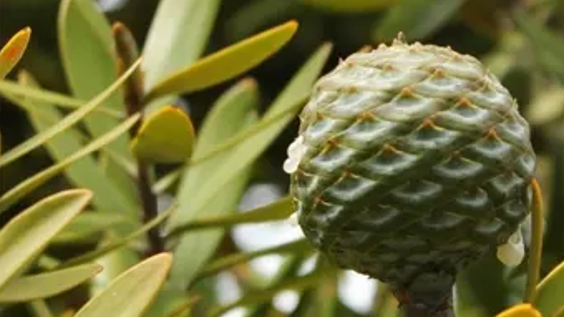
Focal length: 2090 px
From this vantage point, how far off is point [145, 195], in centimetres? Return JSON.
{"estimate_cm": 71.2}
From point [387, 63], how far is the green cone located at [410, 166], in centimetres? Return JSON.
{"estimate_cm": 3.3}
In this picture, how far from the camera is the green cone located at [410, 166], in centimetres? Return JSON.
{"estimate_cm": 51.7}
